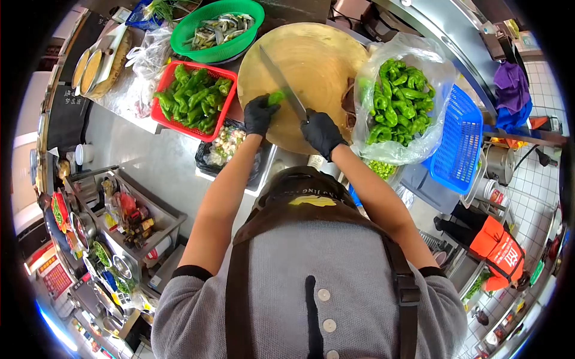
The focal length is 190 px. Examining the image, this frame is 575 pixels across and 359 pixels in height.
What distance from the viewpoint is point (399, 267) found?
16.7 cm

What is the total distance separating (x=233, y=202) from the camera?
35.4cm

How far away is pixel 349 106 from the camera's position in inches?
19.04

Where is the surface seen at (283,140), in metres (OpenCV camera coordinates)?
(-0.028, -0.121, 0.513)

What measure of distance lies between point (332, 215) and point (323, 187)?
8.63 inches

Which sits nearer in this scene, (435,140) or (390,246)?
(390,246)

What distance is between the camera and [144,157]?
53.42 inches

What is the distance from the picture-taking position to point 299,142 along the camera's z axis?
507 mm

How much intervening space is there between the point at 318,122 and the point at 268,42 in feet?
1.12

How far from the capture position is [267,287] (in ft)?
0.52

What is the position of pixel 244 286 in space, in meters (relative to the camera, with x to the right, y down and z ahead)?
(-0.049, 0.104, 0.161)

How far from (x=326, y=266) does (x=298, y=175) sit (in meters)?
0.36

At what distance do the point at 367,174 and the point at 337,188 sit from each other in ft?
0.47

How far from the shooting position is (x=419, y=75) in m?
0.44

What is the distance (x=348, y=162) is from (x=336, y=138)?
2.36 inches

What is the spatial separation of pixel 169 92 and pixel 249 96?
305 millimetres

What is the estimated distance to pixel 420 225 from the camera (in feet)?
5.66

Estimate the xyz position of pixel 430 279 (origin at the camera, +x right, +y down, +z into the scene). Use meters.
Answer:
(0.185, 0.128, 0.170)

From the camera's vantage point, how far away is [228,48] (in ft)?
1.37
